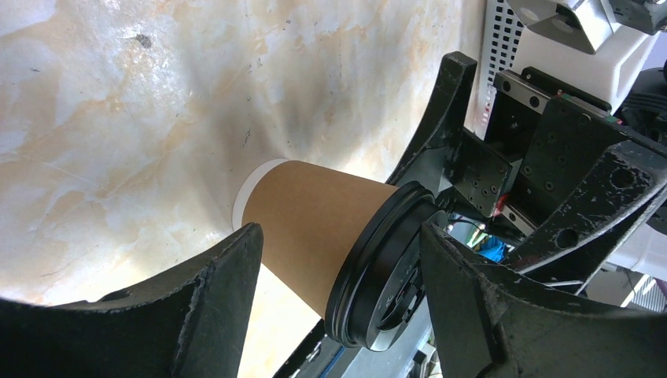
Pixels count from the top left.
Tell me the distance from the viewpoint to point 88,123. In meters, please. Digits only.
0.125
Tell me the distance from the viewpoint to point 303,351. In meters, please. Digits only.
0.346
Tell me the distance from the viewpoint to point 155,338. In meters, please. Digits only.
0.064
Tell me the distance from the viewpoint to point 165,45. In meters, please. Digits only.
0.137
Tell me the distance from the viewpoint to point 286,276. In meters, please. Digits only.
0.171
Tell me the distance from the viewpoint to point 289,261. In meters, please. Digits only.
0.168
